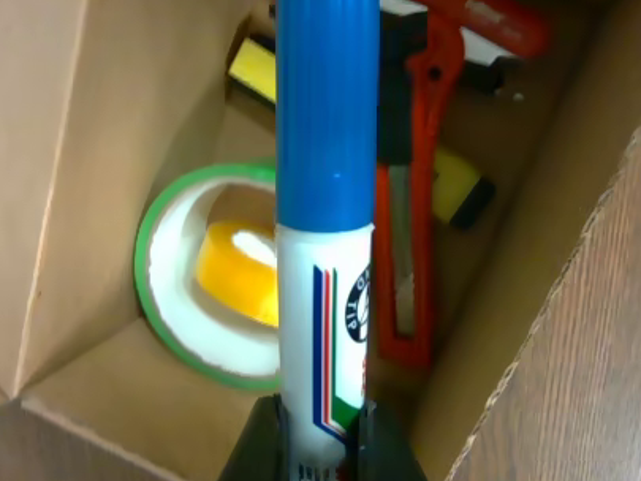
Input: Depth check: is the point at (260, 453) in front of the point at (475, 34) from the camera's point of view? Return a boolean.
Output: true
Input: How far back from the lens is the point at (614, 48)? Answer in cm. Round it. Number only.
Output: 15
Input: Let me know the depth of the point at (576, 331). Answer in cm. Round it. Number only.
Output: 22
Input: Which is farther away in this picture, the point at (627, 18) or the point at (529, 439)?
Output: point at (529, 439)
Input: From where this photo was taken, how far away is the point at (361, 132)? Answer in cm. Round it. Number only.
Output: 8
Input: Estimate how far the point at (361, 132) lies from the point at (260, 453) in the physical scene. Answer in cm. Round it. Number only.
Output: 5
